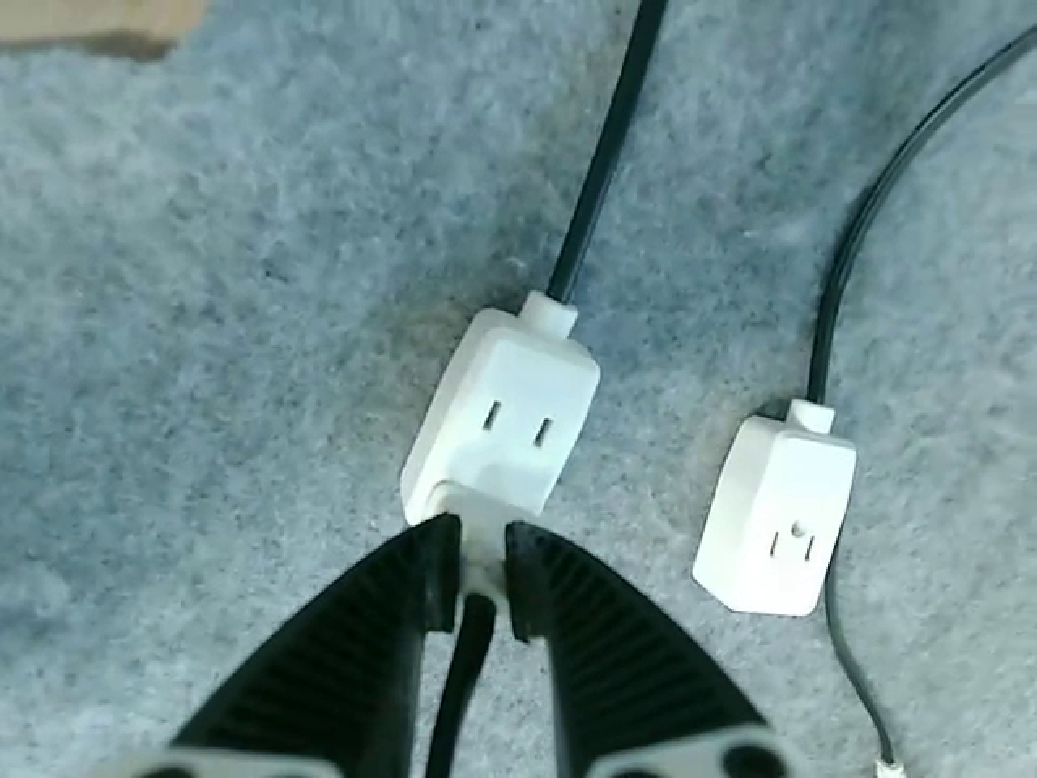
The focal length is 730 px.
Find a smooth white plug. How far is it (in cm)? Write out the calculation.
Location: (775, 517)
Edges: (746, 612), (811, 403)
Apparent span = √((811 − 746)² + (612 − 403)²) = 219 px
Actual span ≈ 5.6 cm
Depth = focal length × actual span / apparent span = 730 × 5.6 / 219 = 18.7 cm
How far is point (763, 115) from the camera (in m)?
0.16
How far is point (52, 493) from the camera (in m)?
0.14
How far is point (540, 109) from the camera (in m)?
0.15
